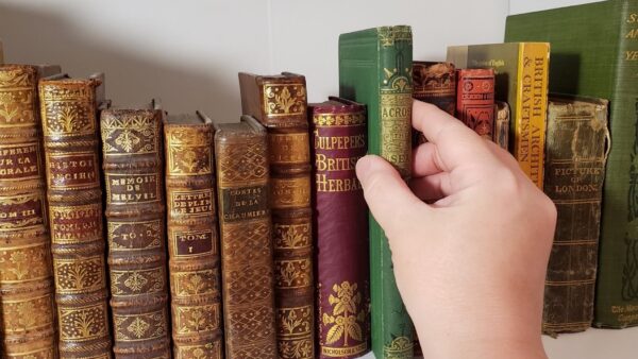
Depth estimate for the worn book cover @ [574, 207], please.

58.1 cm

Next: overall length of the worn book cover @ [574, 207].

14.2 cm

